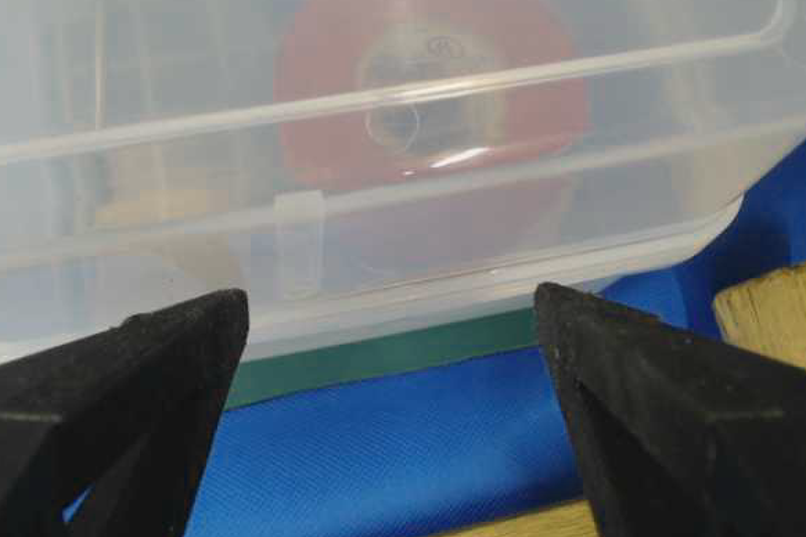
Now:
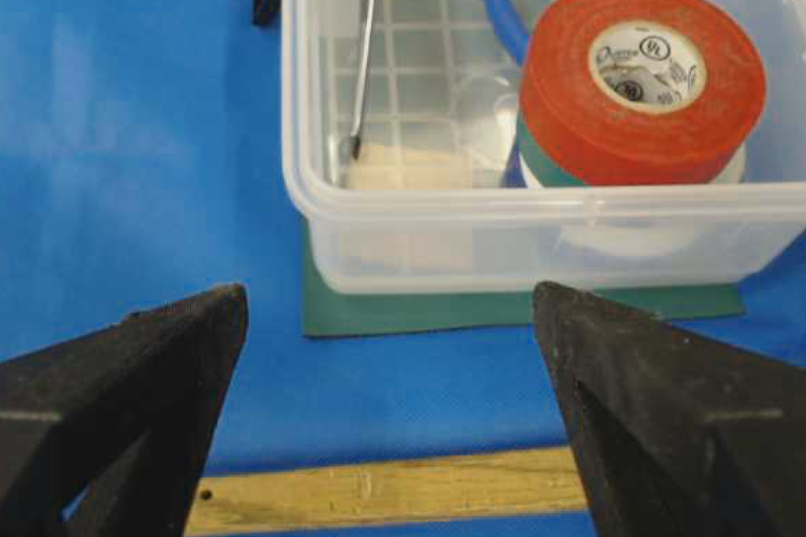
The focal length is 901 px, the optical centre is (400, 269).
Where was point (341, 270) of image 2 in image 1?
hidden
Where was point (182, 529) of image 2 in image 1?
on the gripper
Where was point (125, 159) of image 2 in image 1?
out of view
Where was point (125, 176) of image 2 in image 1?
out of view
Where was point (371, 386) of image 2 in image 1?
hidden
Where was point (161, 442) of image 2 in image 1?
on the gripper
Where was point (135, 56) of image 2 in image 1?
out of view
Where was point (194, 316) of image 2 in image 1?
on the gripper
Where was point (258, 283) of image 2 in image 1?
hidden
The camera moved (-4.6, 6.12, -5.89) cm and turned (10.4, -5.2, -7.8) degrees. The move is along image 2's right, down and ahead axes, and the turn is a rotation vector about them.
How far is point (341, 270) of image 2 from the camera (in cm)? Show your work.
In image 1: hidden, so can't triangulate
Depth ≈ 30.8 cm
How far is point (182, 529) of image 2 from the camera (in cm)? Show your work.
In image 1: it moves with the camera, so can't triangulate
Depth ≈ 12.6 cm
